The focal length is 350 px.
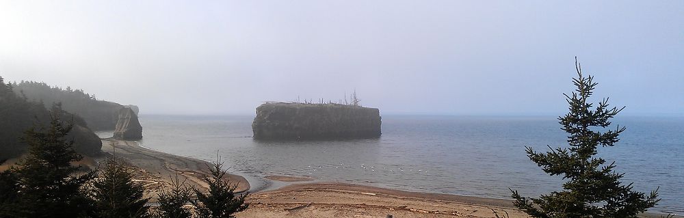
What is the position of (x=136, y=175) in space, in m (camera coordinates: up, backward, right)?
(-5.21, -27.05, -15.99)

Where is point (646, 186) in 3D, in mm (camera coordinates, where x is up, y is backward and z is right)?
(-6829, -30719, 26862)

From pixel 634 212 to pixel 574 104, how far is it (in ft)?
8.29

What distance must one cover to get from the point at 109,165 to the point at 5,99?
26.4m

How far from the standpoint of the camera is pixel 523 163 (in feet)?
143

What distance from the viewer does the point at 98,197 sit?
8820 mm

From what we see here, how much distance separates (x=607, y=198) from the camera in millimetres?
7551

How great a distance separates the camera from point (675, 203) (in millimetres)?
24703

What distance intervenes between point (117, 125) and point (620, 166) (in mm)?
89061

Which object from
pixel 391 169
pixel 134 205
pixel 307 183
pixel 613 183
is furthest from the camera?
pixel 391 169

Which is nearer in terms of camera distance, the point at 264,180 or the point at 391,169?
the point at 264,180

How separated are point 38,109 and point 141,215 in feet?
96.1

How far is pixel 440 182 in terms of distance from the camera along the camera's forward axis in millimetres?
32469

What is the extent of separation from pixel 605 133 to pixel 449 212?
43.7 ft

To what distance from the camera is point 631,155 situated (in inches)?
2046

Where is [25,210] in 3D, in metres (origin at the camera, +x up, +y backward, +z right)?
(-2.35, -8.08, -7.35)

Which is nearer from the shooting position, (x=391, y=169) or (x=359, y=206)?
(x=359, y=206)

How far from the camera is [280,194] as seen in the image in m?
24.5

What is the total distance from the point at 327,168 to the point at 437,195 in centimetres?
1654

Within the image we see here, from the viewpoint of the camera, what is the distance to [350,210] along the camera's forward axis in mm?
19547

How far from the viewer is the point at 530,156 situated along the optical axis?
8438 mm

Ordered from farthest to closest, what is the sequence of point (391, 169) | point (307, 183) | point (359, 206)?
point (391, 169) → point (307, 183) → point (359, 206)

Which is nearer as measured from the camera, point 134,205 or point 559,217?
point 559,217
